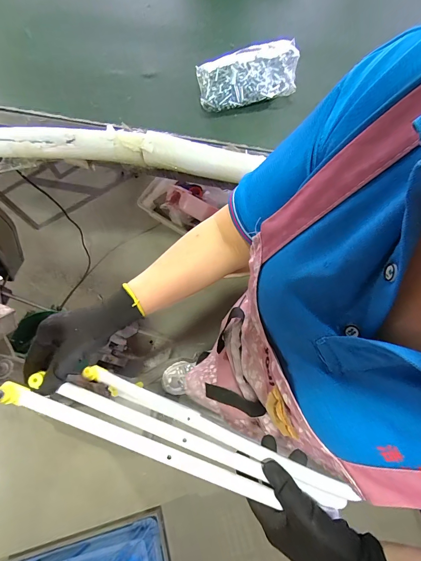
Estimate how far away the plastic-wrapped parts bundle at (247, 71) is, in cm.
79.1
